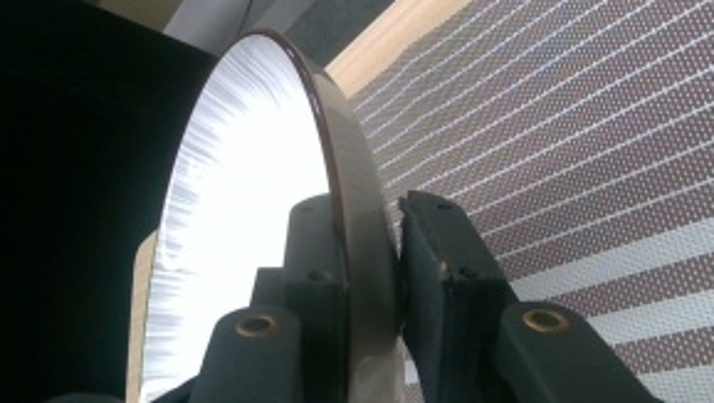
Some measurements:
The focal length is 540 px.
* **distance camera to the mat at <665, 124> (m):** 0.205
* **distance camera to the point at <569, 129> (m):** 0.234
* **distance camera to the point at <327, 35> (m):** 1.548
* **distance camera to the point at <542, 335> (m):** 0.069
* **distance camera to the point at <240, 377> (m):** 0.060
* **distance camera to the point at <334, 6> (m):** 1.547
